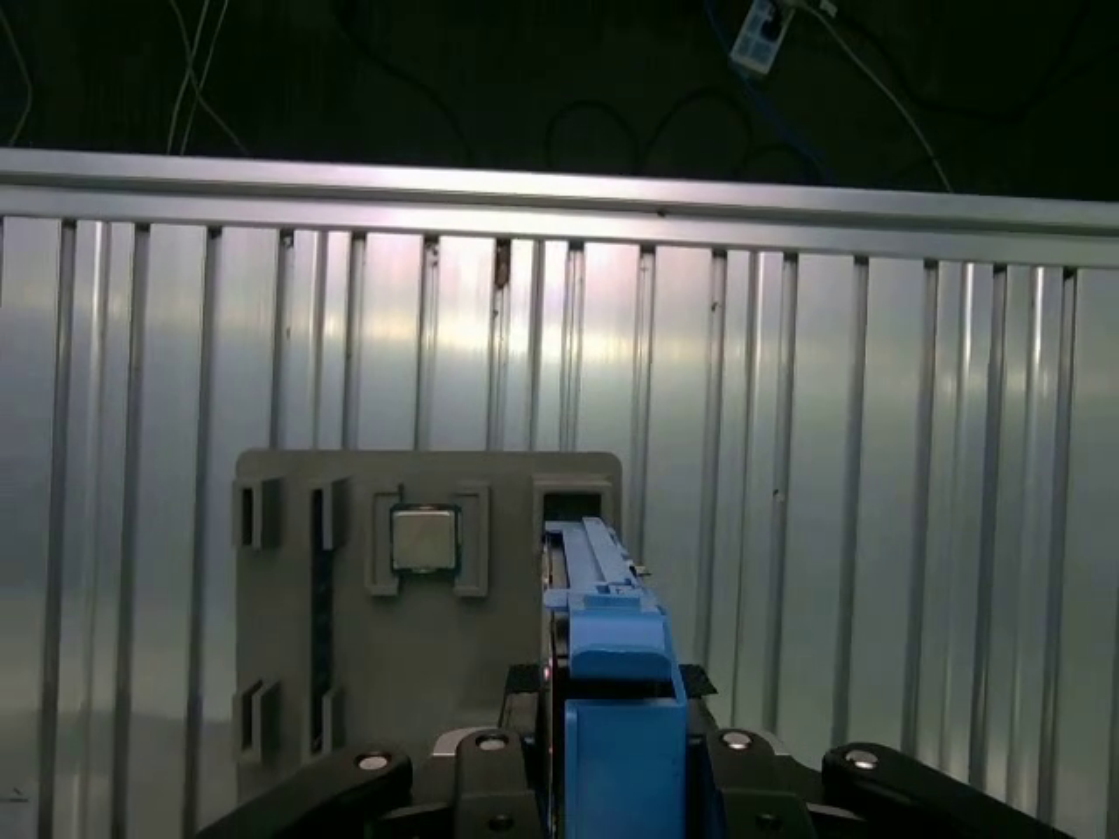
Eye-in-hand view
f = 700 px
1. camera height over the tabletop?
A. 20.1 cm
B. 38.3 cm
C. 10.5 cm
B
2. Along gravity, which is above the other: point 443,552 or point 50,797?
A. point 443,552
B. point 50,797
A
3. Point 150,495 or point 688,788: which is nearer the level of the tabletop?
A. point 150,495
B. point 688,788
A
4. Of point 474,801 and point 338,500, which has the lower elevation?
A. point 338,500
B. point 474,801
A
